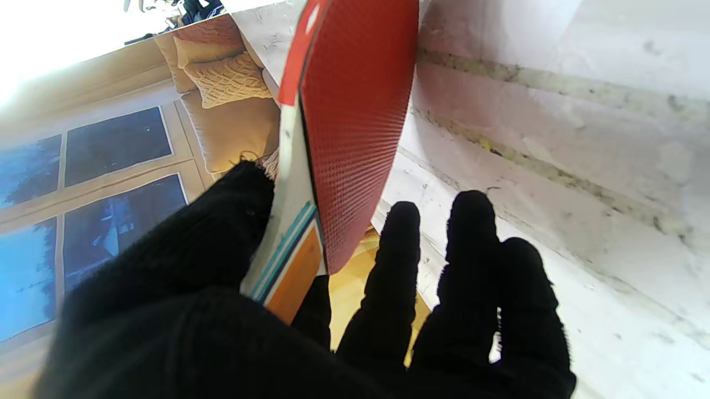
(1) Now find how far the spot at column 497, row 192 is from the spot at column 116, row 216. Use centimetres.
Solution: 65.2 cm
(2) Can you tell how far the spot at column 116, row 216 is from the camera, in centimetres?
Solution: 56.4 cm
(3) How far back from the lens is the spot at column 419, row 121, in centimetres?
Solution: 24.1 cm
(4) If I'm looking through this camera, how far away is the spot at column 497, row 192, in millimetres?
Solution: 198 mm
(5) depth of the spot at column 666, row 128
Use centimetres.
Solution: 10.6 cm
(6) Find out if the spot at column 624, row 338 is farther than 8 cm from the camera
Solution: yes
